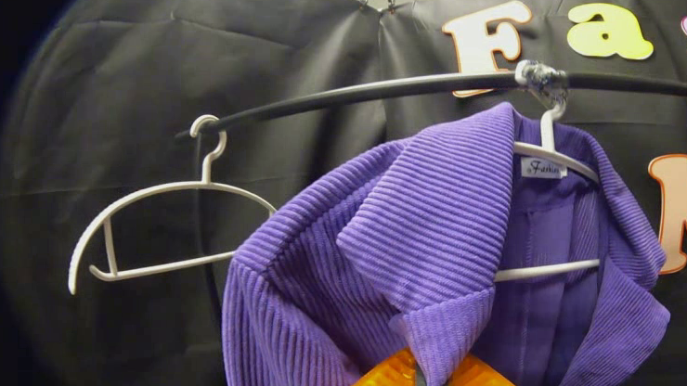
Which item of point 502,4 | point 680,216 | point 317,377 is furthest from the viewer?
point 502,4

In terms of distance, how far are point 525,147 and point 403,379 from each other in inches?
7.00

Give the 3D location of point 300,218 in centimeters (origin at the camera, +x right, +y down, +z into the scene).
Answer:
(-2.0, 1.2, 13.1)

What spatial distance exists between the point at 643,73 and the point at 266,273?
814 millimetres

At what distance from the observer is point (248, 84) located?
2.087 ft

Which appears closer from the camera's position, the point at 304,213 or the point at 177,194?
the point at 304,213

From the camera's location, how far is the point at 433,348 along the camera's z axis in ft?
0.306

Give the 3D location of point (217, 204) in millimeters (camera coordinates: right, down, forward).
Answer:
(-266, 23, 582)

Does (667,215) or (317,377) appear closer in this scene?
(317,377)

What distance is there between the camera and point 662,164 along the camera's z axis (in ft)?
1.064

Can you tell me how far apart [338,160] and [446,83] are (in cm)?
56.7

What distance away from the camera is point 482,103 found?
0.670 metres

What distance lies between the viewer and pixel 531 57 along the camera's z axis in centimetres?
58.2

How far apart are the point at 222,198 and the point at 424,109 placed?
1.966 ft

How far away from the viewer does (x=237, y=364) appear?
0.116m

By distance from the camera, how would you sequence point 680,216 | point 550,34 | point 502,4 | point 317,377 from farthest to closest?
point 502,4
point 550,34
point 680,216
point 317,377

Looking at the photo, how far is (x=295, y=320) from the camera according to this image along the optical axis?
121 millimetres

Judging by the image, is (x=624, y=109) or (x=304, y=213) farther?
(x=624, y=109)

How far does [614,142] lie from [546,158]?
47.7cm

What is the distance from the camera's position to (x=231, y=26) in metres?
0.594

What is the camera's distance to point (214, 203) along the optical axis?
0.578 m

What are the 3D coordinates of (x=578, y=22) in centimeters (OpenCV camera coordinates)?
(56.4, -54.7, 47.8)

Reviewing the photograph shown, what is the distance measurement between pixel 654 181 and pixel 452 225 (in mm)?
610
